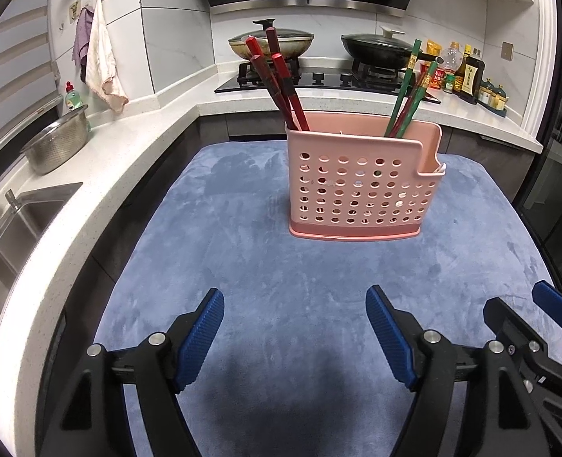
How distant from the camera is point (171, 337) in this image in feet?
0.244

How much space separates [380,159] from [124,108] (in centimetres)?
78.7

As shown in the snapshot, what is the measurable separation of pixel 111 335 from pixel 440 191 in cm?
55.7

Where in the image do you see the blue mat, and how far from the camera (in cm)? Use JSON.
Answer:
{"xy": [253, 267], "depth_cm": 28.5}

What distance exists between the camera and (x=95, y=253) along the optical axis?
0.304m

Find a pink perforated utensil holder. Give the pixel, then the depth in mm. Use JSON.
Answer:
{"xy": [361, 188], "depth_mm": 245}

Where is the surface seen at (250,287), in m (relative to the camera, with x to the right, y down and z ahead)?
(-0.035, 0.066, 0.267)

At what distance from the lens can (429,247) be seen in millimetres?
285

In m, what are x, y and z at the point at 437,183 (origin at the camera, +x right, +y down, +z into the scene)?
(0.183, -0.053, 0.236)

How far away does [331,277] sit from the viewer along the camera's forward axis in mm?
269

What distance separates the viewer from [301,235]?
12.24 inches

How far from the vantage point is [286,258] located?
292 millimetres

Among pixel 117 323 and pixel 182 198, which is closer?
pixel 117 323

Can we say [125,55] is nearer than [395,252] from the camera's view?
No

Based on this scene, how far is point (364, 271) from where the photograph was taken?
0.271m

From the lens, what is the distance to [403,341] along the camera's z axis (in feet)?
0.225

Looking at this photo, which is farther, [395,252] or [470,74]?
[470,74]

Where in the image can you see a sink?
(14,221)

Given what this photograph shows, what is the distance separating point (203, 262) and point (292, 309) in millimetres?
128

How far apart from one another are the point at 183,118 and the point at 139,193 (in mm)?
251

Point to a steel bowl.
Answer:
(56, 142)
